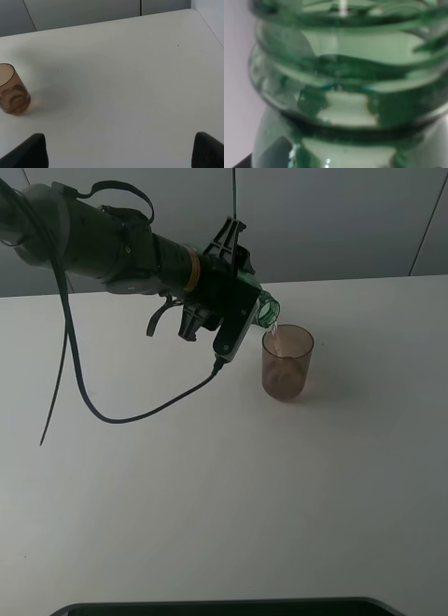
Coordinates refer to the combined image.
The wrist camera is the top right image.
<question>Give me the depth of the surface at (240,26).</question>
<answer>302 mm</answer>
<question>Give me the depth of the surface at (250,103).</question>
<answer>316 mm</answer>
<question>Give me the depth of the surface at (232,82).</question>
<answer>302 mm</answer>
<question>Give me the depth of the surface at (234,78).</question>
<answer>303 mm</answer>
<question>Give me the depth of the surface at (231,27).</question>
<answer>294 mm</answer>
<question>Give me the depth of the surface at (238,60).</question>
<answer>304 mm</answer>
